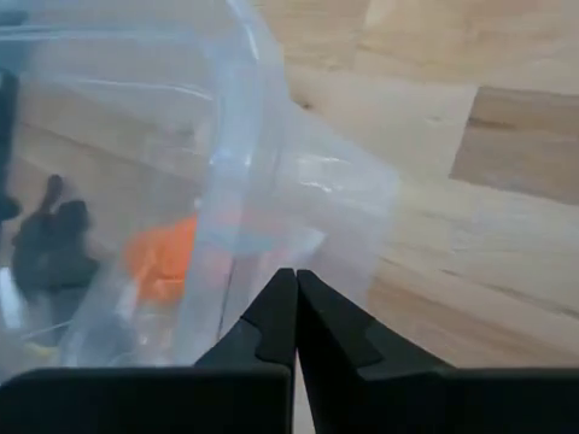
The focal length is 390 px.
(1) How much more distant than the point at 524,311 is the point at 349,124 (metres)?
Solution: Approximately 0.047 m
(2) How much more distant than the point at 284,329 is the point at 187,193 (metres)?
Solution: Approximately 0.225 m
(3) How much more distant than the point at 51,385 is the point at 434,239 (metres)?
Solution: Approximately 0.163 m
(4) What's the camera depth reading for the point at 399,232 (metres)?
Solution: Approximately 0.206 m
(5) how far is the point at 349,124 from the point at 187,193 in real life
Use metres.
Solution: Approximately 0.138 m
